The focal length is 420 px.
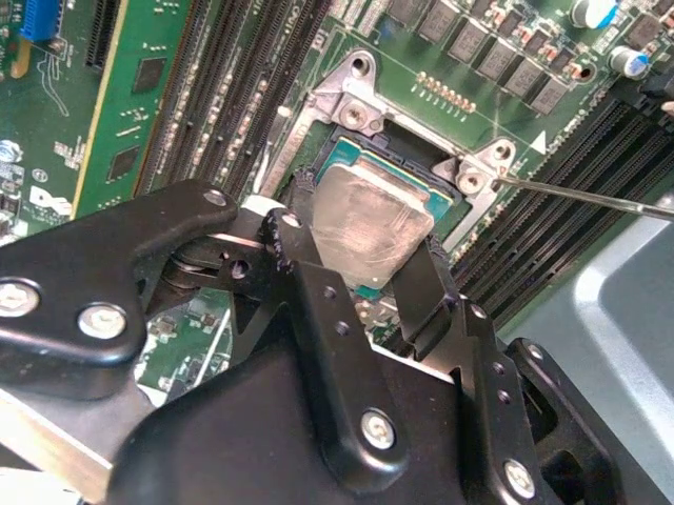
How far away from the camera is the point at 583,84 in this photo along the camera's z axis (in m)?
0.13

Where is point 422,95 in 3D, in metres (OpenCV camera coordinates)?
(0.028, -0.049, 0.131)

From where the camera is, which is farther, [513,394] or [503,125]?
[503,125]

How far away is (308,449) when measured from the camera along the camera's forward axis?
0.198 ft

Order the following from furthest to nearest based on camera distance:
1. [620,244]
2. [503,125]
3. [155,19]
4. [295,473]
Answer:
[620,244]
[503,125]
[155,19]
[295,473]

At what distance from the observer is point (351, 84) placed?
127mm

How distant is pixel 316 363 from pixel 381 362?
2.0 cm

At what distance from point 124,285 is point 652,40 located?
0.15 meters

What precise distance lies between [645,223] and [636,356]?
51mm

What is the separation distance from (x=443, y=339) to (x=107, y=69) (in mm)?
107

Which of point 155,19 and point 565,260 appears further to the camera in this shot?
point 565,260

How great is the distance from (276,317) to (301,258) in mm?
15

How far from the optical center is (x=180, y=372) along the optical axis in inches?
8.32

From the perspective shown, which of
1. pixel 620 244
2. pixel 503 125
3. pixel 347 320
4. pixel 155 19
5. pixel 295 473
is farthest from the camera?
pixel 620 244

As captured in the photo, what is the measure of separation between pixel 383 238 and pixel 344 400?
89 millimetres

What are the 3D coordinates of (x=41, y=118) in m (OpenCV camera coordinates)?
(-0.098, -0.044, 0.138)

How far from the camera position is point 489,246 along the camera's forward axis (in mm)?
161

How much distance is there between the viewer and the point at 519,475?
6.7 centimetres

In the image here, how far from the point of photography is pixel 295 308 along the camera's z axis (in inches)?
3.26

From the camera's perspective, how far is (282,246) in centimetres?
9.9

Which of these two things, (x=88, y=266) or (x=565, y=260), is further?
(x=565, y=260)

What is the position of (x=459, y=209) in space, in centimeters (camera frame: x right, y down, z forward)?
(4.6, -1.5, 15.4)

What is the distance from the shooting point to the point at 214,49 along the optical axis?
0.403 feet
